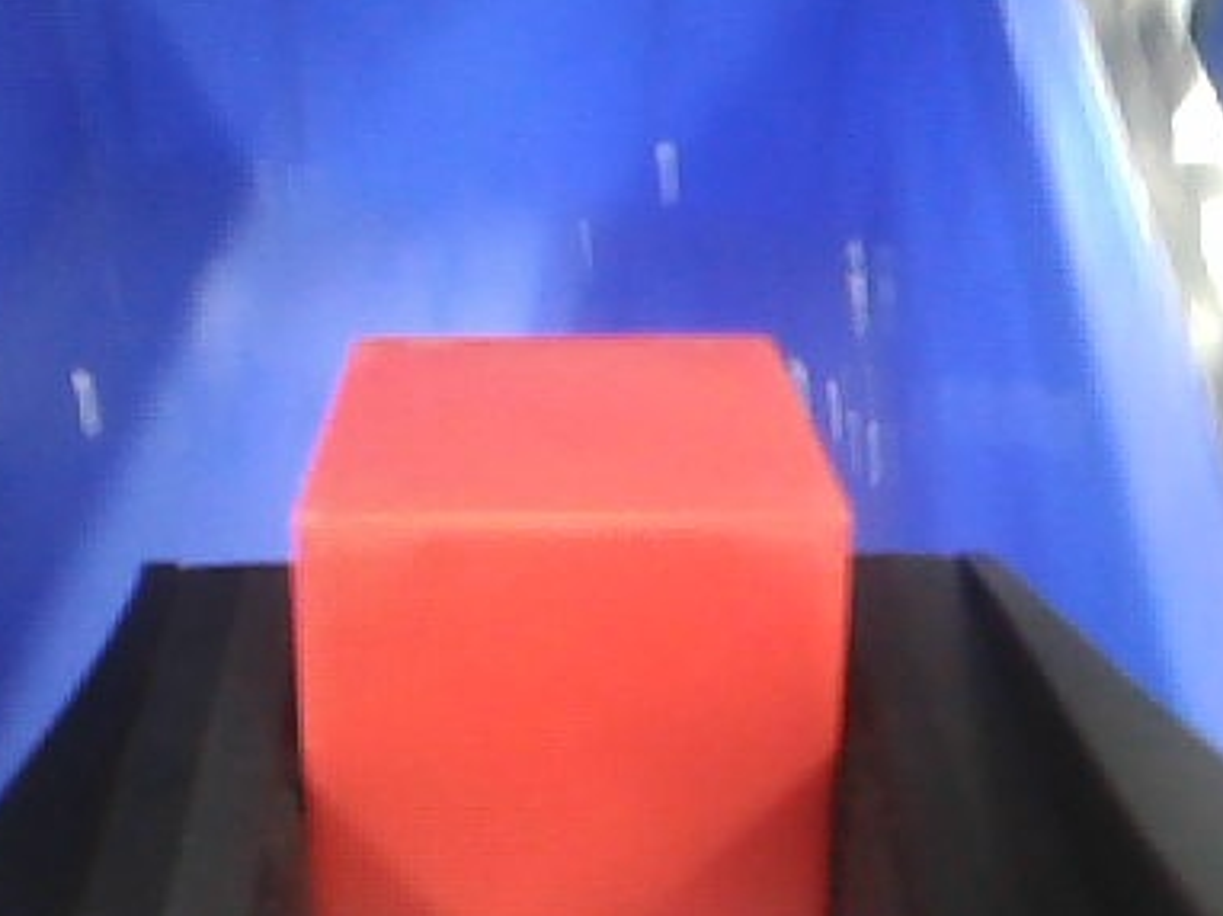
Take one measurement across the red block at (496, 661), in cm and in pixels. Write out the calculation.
Actual size: about 3.4 cm
Opposite edges: (299, 661), (843, 661)
Size in pixels = 843 - 299 = 544 px
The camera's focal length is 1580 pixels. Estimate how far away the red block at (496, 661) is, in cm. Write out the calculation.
Distance from the camera = focal length * actual size / size in pixels = 1580 * 3.4 / 544 = 9.9 cm
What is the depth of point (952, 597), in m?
0.109
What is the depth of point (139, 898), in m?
0.079
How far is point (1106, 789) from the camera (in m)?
0.082
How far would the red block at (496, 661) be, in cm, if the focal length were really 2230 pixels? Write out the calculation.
Distance from the camera = focal length * actual size / size in pixels = 2230 * 3.4 / 544 = 13.9 cm
